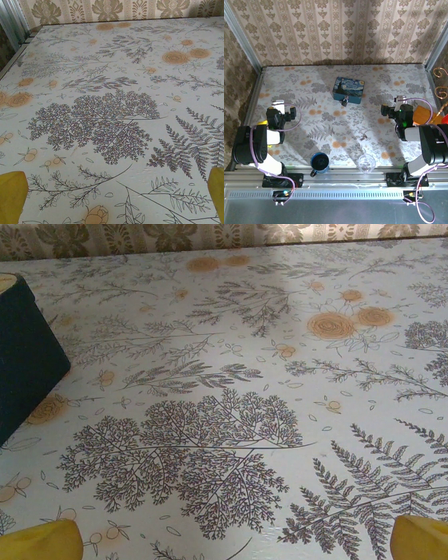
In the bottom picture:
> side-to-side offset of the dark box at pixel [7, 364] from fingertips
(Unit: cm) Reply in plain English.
14.8cm to the left, approximately.
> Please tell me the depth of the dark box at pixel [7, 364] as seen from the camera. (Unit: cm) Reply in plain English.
It's about 20.3cm away.
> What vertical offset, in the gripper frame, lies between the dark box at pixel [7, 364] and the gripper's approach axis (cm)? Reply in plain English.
1.6cm up.
